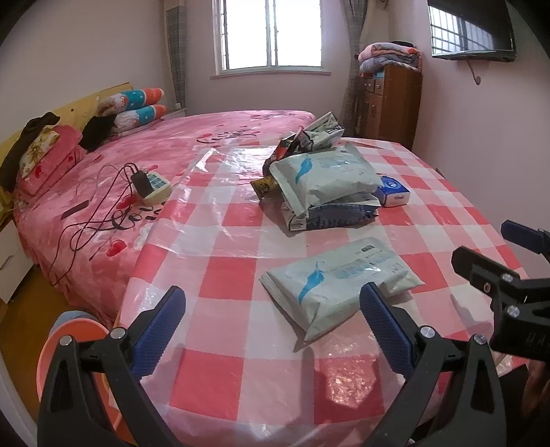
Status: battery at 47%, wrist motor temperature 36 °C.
[request] what is distance between the spot at pixel <355, 60> and the spot near <240, 384>
I need it in millimeters. Digits only.
[reply] 2799
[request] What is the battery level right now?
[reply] 47%
[request] What's the camera's distance to the spot at pixel <356, 118> in millimeters? Digits only.
[reply] 2261
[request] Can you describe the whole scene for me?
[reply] This is a bedroom with a bed or beds covered in red and white sheets, with silvery pillow-shaped packets and other small items lying on top. A bright window with curtains is at the back, next to a wooden cabinet with folded fabric on it. Black robot grippers reach in from the bottom and right edges.
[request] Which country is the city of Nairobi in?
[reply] Nairobi is in Kenya.
[request] Could you estimate how far the spot near <240, 384> is from the camera in millimeters? Digits only.
[reply] 131
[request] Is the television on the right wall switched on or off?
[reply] Its screen is dark, so it looks switched off.
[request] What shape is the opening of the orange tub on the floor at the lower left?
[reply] Round
[request] Using depth, how far is the spot at pixel <320, 293> from the spot at pixel <323, 314> in millimeters? Digits only.
[reply] 19
